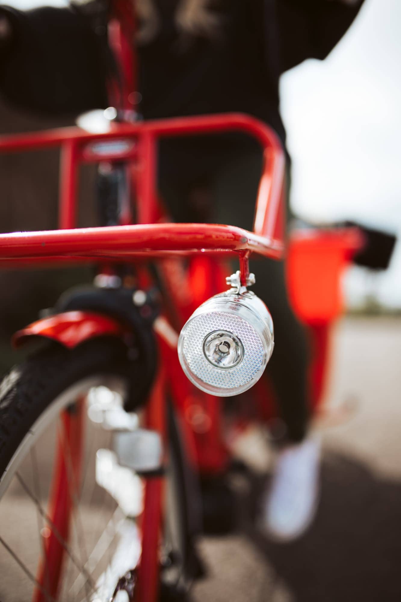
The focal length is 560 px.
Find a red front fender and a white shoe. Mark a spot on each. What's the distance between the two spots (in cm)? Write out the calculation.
Red front fender: at (69, 328), depth ≈ 59.1 cm
White shoe: at (292, 491), depth ≈ 108.8 cm
Offset in the image plane ≈ 46.8 cm
Depth offset = 108.8 - 59.1 = 49.7 cm
Total distance = √(offset in the image plane² + depth offset²) = √(46.8² + 49.7²) = 68.3 cm
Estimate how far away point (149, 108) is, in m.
0.934
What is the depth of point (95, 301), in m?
0.640
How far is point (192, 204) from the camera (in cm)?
106.2
